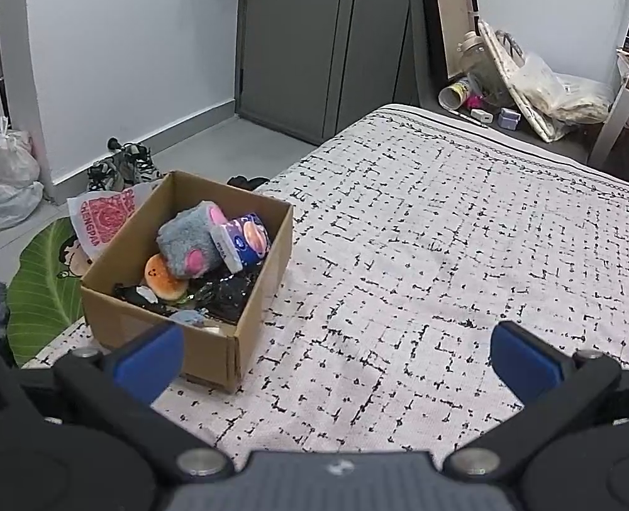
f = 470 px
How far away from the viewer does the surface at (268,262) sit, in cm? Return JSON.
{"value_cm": 45.5}
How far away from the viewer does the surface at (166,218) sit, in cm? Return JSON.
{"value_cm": 54.8}
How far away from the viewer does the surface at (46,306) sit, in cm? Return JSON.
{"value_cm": 104.5}
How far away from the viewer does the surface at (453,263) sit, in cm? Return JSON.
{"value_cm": 59.7}
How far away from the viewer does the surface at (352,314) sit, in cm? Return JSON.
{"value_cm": 52.7}
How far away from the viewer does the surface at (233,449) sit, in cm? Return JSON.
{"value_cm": 38.9}
